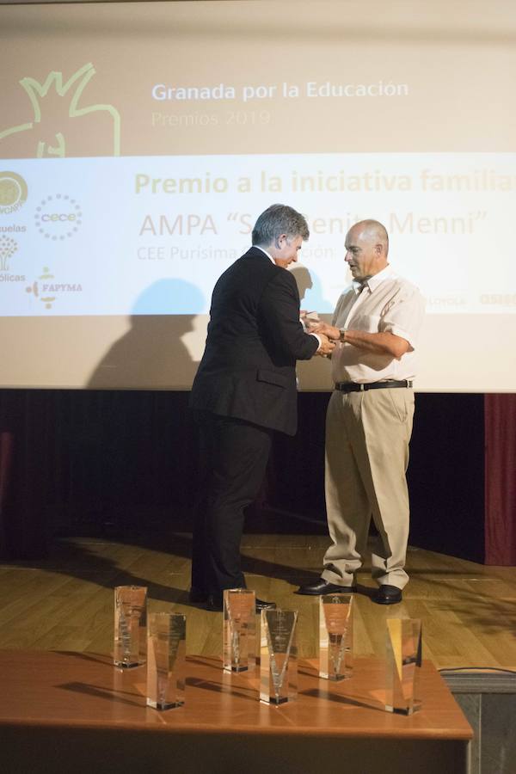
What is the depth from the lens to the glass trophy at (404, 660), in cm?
141.6
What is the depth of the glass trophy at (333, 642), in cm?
158.4
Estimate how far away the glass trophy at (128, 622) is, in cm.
165.1
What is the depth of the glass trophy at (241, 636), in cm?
164.1
